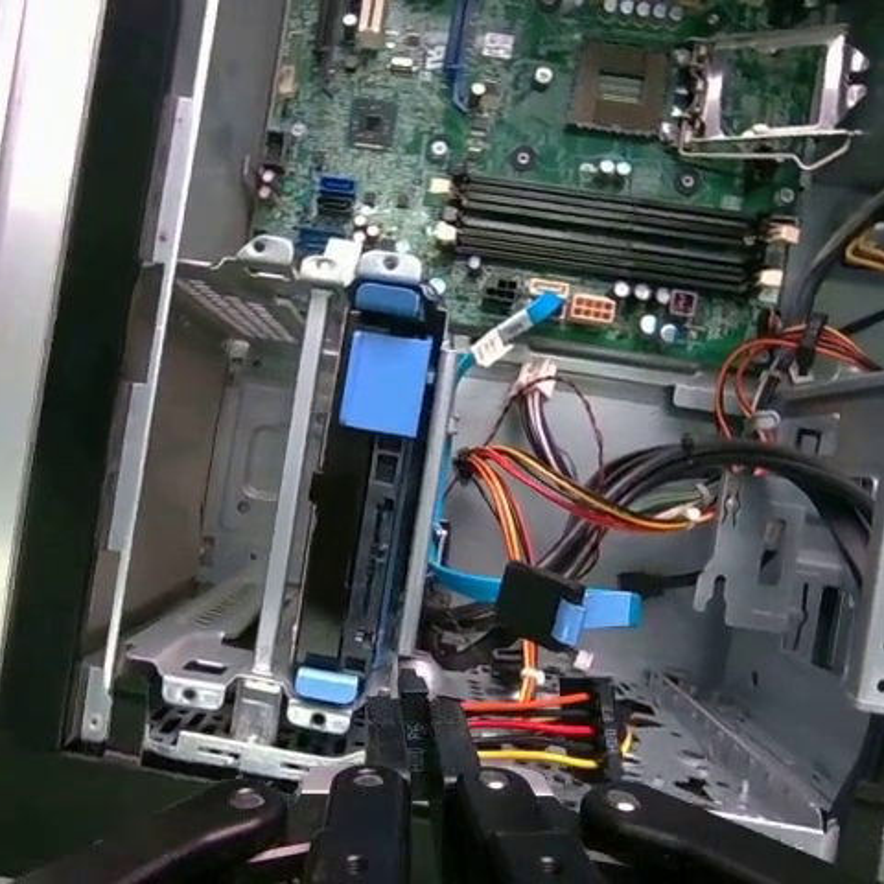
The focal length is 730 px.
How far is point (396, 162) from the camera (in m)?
0.337
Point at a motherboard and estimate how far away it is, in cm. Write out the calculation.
Location: (488, 139)
Endpoints: (256, 182), (798, 182)
Apparent span = 798 - 256 = 542 px
Actual span: about 24.5 cm
Depth = focal length * actual span / apparent span = 730 * 24.5 / 542 = 33.0 cm
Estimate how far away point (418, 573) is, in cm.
20.5
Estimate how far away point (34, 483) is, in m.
0.185
